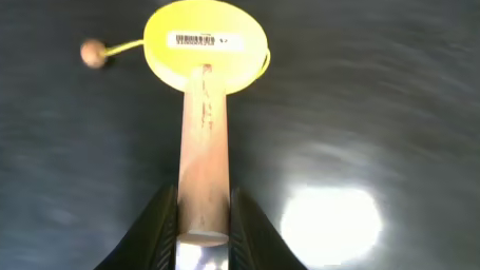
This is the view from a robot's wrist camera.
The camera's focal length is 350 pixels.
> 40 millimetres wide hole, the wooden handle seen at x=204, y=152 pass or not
yes
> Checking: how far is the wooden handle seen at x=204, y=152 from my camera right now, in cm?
10.7
